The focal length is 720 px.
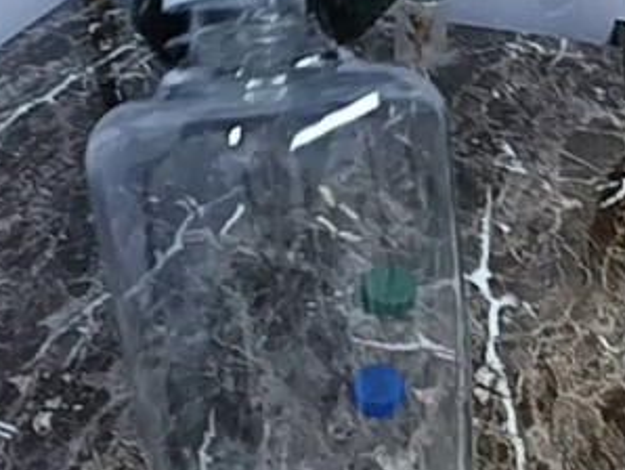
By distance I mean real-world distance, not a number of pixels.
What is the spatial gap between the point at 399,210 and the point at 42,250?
442 millimetres

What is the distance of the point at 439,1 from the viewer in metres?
0.652

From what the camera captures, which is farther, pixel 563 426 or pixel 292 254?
pixel 563 426

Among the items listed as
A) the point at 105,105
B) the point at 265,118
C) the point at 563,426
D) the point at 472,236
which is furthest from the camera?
the point at 105,105

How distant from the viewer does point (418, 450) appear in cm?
12.5

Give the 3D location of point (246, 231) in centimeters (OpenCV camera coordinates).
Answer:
(-1.0, 0.0, 11.3)

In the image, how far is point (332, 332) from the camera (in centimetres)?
11.7

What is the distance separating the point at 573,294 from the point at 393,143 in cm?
38.0

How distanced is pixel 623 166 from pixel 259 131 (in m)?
0.529

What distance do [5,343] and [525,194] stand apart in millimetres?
391

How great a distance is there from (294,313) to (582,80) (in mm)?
650

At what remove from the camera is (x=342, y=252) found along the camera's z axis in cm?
11.4

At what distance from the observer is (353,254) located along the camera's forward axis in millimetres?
115

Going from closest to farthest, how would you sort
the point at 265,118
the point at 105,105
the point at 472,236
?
the point at 265,118
the point at 472,236
the point at 105,105

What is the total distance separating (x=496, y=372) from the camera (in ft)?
1.342

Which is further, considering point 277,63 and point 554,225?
point 554,225

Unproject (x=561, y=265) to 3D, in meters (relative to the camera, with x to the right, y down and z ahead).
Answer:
(0.171, 0.023, 0.477)

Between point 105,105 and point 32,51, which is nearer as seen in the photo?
point 105,105

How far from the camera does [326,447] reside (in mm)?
121

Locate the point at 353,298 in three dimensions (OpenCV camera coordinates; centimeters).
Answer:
(0.7, 1.0, 11.6)

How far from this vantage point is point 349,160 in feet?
0.363

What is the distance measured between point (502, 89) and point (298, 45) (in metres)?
0.593

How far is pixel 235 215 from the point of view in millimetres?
112
